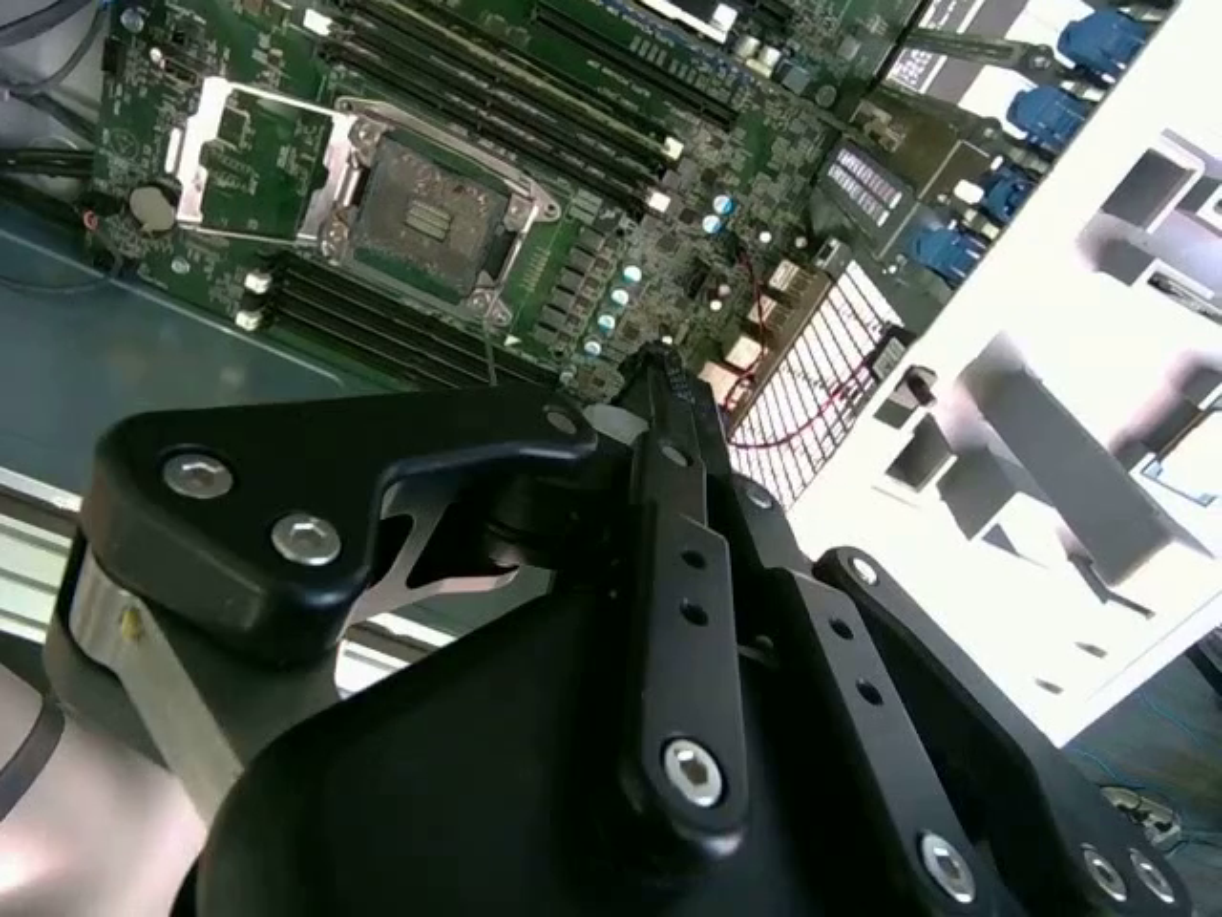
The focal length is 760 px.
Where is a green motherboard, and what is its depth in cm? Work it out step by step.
Location: (422, 191)
Opposite edges: (90, 199), (810, 199)
Span in the image = 810 − 90 = 720 px
Actual span ≈ 32.2 cm
Distance from the camera = focal length × actual span ÷ span in the image = 760 × 32.2 ÷ 720 = 34.0 cm
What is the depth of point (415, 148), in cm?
32.1
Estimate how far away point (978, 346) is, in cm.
20.1
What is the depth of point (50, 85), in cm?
32.8
